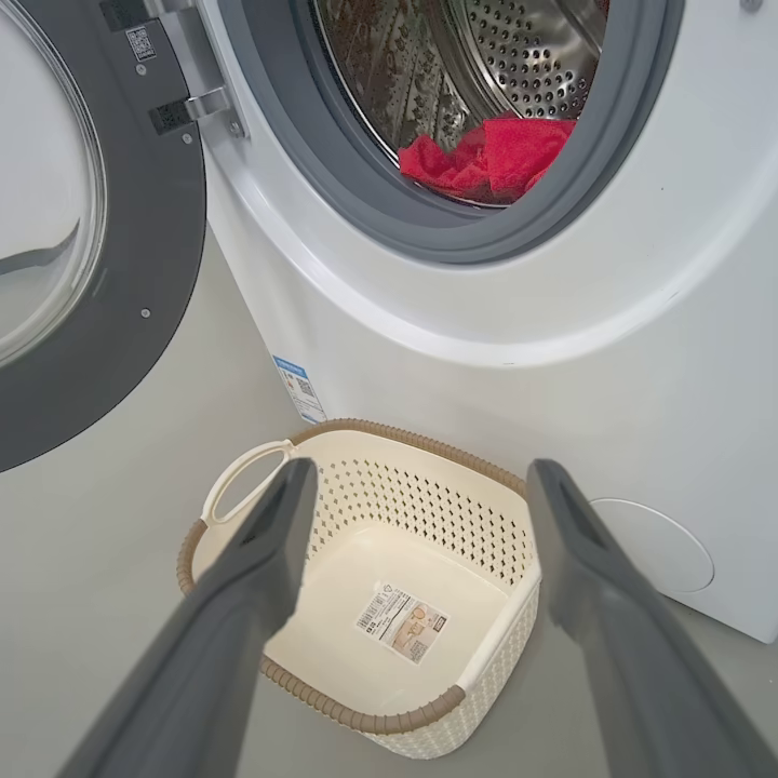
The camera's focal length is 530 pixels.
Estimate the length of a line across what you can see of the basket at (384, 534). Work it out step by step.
Actual size ≈ 22.1 cm
Edge pixels: (300, 699), (432, 441)
Size in pixels = √((432 − 300)² + (699 − 441)²) = 290 px
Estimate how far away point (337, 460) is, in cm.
53.5
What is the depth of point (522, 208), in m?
0.311
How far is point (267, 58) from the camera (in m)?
0.387
